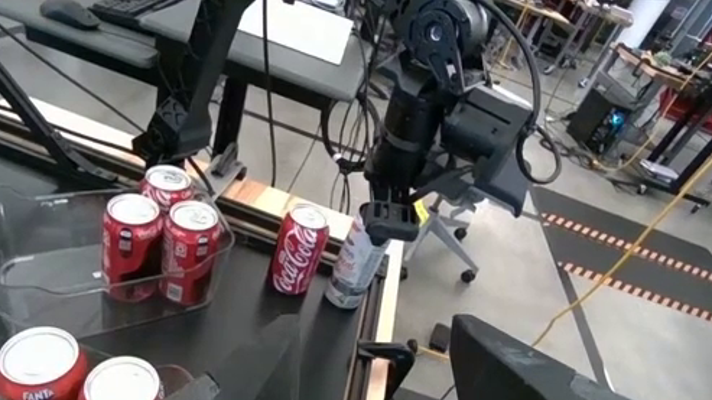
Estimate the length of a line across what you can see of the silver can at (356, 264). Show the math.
Physical size ≈ 5.5 cm
Opposite edges: (338, 255), (375, 273)
Size in pixels = √((375 − 338)² + (273 − 255)²) = 41 px
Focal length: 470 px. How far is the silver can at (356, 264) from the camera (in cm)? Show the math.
Distance = focal length × physical size ÷ size in pixels = 470 × 5.5 ÷ 41 = 63.0 cm
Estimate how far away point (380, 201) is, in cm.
50.9
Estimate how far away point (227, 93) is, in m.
1.01
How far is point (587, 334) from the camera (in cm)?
228.5
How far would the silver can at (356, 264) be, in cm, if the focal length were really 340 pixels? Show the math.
Distance = focal length × physical size ÷ size in pixels = 340 × 5.5 ÷ 41 = 45.6 cm
